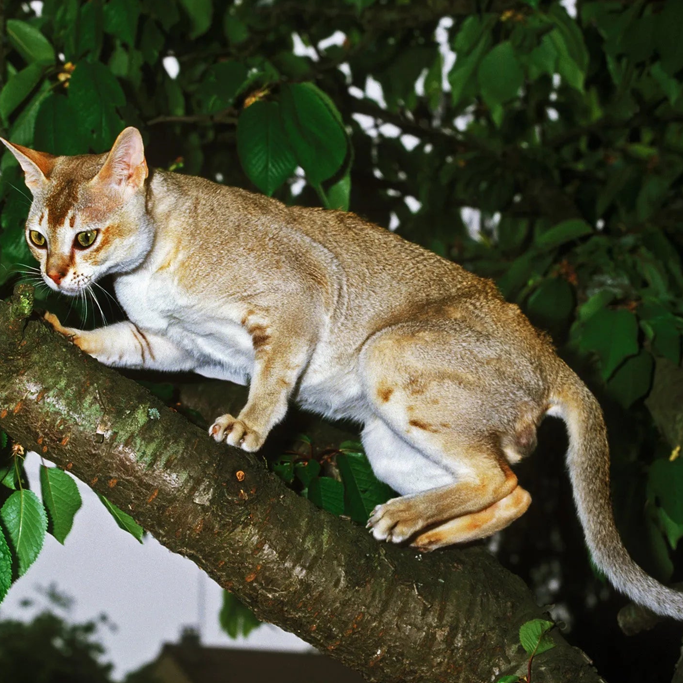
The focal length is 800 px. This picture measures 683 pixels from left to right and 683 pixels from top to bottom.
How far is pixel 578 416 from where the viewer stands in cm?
331

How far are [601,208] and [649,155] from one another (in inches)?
55.6

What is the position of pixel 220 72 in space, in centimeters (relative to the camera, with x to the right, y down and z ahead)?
(-54, -119, 354)

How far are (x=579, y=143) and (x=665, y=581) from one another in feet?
15.6

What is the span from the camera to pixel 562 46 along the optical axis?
168 inches

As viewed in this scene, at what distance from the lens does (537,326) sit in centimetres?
466

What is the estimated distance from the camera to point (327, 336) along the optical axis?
3.40 meters

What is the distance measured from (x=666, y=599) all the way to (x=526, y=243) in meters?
4.88

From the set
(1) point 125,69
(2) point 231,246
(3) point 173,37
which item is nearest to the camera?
(2) point 231,246

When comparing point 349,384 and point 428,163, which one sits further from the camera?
point 428,163

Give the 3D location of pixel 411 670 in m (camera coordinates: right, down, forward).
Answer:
(0.22, 1.05, 2.54)

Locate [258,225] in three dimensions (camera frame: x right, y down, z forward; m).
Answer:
(-0.36, -0.50, 3.42)

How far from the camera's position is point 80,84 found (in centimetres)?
303

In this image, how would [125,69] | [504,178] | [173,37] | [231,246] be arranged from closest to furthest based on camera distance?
[231,246] → [125,69] → [173,37] → [504,178]

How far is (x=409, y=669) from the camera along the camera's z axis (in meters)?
2.53

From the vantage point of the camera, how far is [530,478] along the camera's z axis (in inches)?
289

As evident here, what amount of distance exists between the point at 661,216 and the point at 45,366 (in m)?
4.74

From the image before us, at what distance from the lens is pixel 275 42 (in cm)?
538

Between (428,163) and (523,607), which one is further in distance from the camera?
(428,163)

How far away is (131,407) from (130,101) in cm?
220

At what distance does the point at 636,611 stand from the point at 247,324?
2032 mm

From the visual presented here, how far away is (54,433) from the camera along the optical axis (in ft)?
7.06

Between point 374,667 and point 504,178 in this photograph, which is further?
point 504,178
